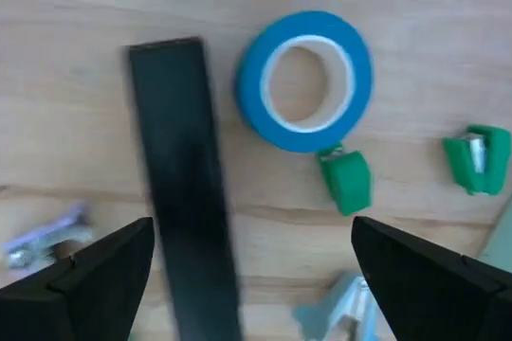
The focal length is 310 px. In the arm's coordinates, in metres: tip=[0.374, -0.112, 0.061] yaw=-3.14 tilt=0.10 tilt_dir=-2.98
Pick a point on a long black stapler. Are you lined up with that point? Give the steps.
Long black stapler: pixel (182, 180)
Going straight down, the gripper lands at: (229, 168)
Offset right in the picture ≈ -0.025 m
Offset up in the picture ≈ 0.009 m (measured in the arm's xy plane; from this camera angle, the point appears below the landing spot)
Picture right, in the arm's axes = (cos(yaw), sin(yaw)) = (cos(-3.14), sin(-3.14)) = (-1.000, -0.002)
Picture up, in the arm's axes = (-sin(yaw), cos(yaw)) = (0.002, -1.000)
Move = offset right * picture right + offset up * picture up = -0.025 * (-1.000, -0.002) + 0.009 * (0.002, -1.000) = (0.025, -0.009) m
New position = tip + move = (0.374, -0.112) + (0.025, -0.009) = (0.399, -0.121) m
Distance to move = sqrt(0.025^2 + (-0.009)^2) = 0.027 m
Lined up (within 0.02 m)? 0.027 >= 0.02, so no
